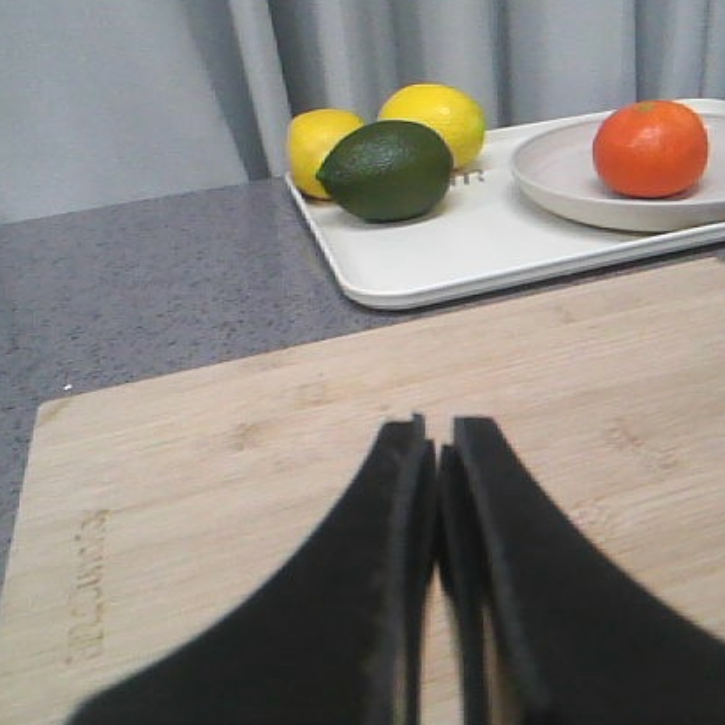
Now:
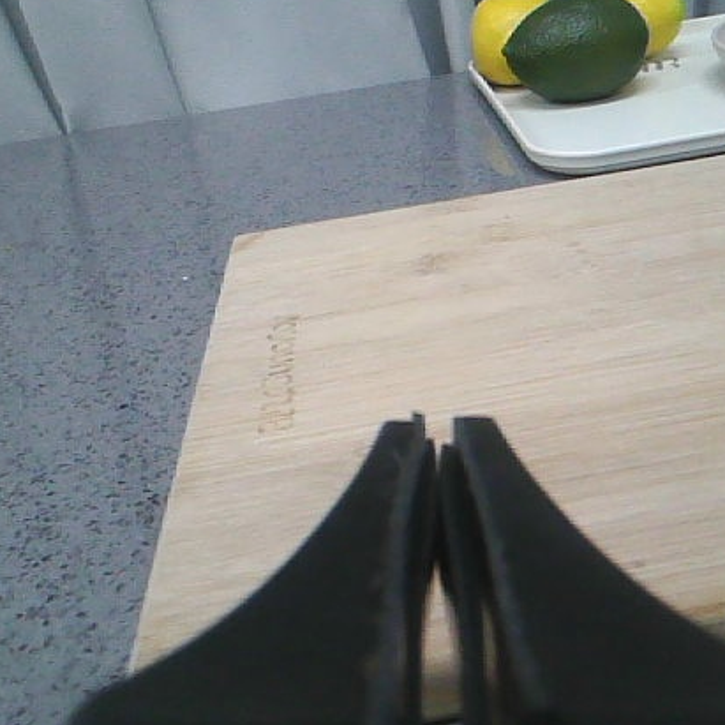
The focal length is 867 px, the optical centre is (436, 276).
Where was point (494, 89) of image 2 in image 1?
[311, 204]
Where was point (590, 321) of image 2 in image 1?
hidden
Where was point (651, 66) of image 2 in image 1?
[459, 179]
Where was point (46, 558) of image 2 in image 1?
out of view
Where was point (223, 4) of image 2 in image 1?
[26, 115]
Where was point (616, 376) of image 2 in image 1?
hidden
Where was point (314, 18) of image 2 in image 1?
[126, 128]
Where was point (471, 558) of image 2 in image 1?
on the gripper
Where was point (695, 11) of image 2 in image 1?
[499, 117]
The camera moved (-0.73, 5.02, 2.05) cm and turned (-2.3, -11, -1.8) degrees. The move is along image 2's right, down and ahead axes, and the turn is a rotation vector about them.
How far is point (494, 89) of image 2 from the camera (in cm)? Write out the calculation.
Same point in image 1: (311, 204)
Lens distortion: small
With the camera's turn undone = (311, 204) rotated by (2.3, 11, 1.8) degrees = (481, 168)
Shift in y = 168 - 89 = 79 px
Pixels from centre = 168 - 276 = -108 px
Depth = (focal length * move down - pixels from centre * move ahead) / shift = (867 * 5.02 - (-108) * 2.05) / 79 = (4352.34 - (-221.4)) / 79 = 4573.74 / 79 = 57.9 cm
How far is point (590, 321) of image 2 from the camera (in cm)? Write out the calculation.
Same point in image 1: hidden, so can't triangulate
Depth ~ 26.8 cm
